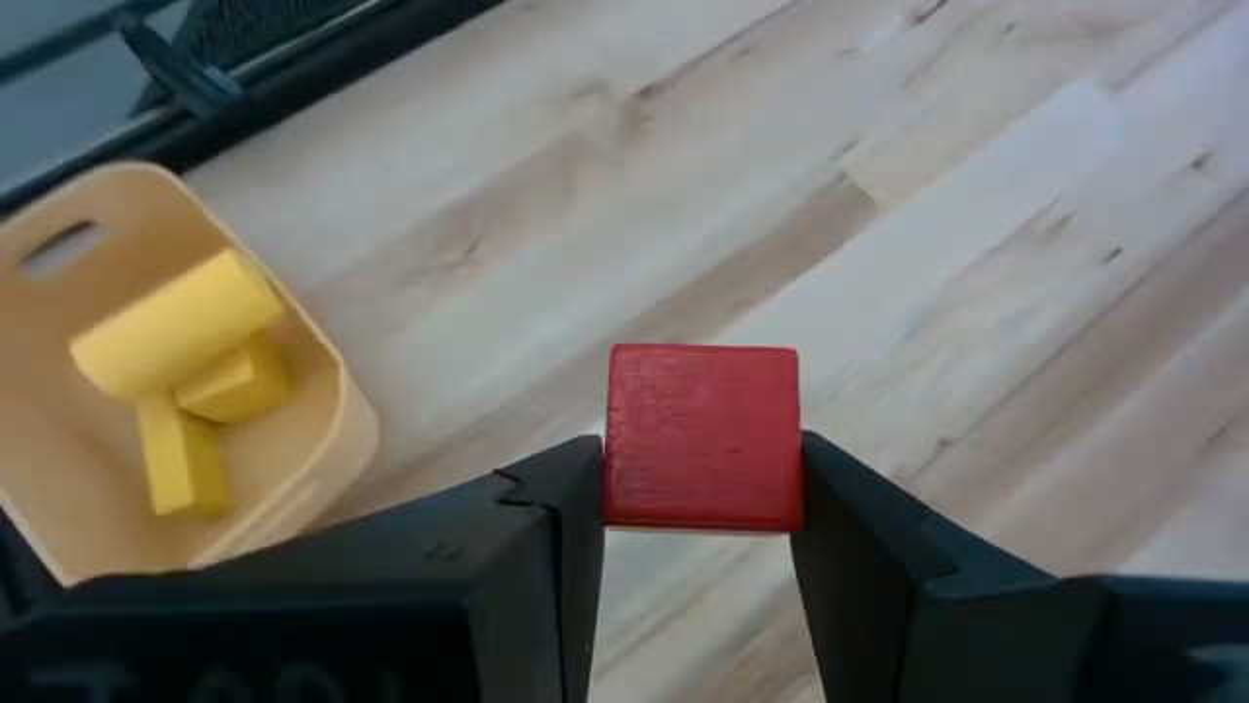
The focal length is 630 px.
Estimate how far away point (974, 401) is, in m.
0.277
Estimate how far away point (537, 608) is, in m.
0.060
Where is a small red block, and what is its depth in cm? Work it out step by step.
Pixel: (705, 440)
Edge pixels: (607, 437), (799, 437)
Size in the image = 799 - 607 = 192 px
Physical size: about 3.0 cm
Distance = focal length * physical size / size in the image = 630 * 3.0 / 192 = 9.8 cm
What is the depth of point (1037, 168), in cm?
31.7
